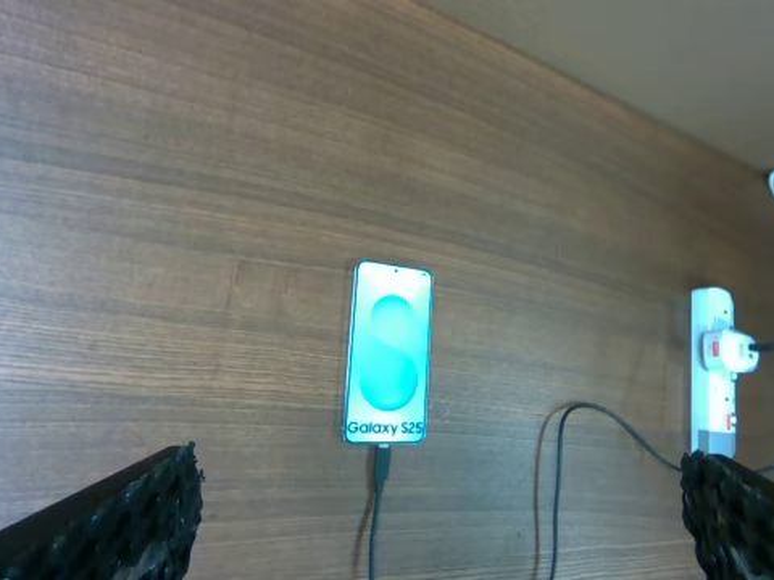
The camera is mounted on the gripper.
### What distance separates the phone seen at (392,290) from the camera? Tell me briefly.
The z-distance from the camera to the phone seen at (392,290) is 0.438 m.

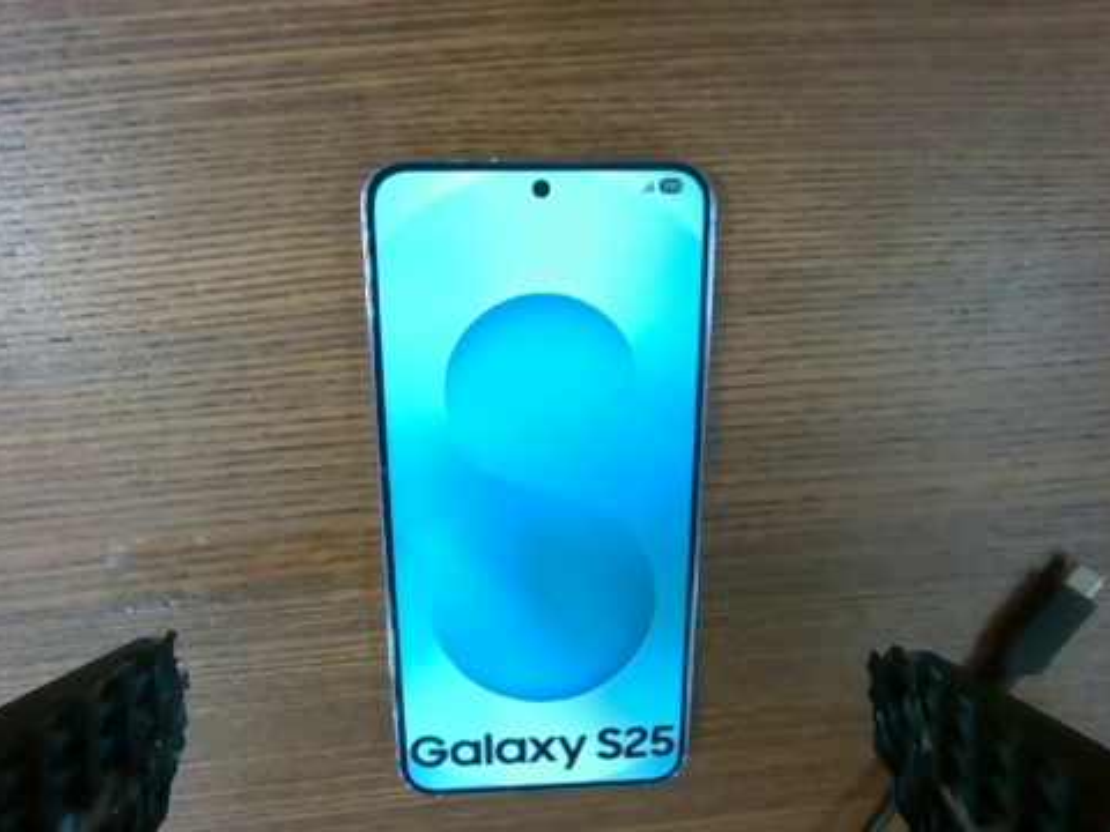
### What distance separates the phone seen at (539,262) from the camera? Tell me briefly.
The z-distance from the camera to the phone seen at (539,262) is 0.153 m.

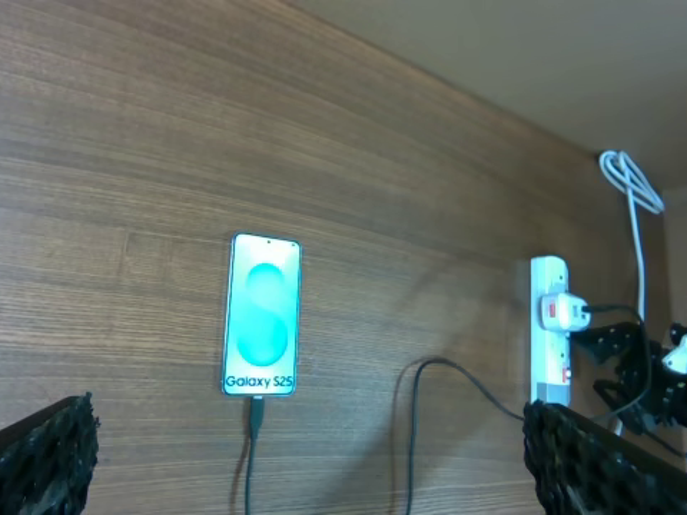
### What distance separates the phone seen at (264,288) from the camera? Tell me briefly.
The z-distance from the camera to the phone seen at (264,288) is 0.434 m.

